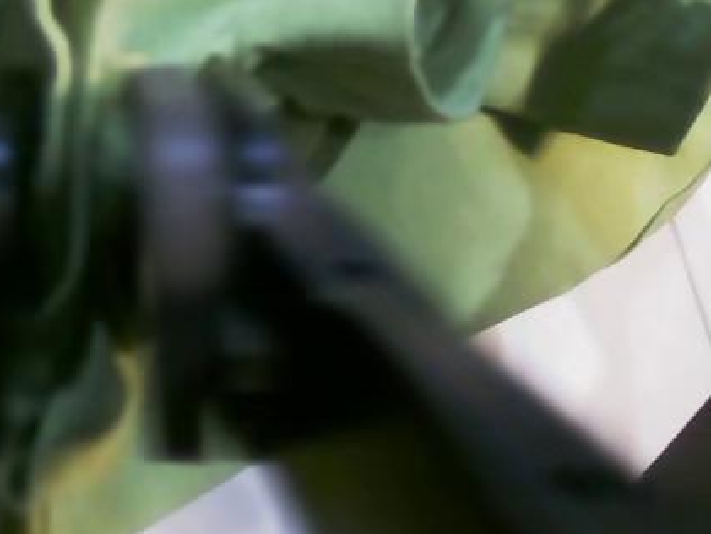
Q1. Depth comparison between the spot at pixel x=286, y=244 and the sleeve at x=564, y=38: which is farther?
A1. The sleeve at x=564, y=38.

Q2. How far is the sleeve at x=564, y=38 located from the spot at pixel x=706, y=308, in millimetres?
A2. 135 millimetres.

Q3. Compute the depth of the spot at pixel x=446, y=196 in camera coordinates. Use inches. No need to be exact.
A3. 9 inches.

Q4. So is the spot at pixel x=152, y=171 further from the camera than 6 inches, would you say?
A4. No.

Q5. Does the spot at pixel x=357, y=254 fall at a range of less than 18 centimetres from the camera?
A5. Yes.

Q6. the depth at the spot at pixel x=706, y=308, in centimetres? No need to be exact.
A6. 33 centimetres.

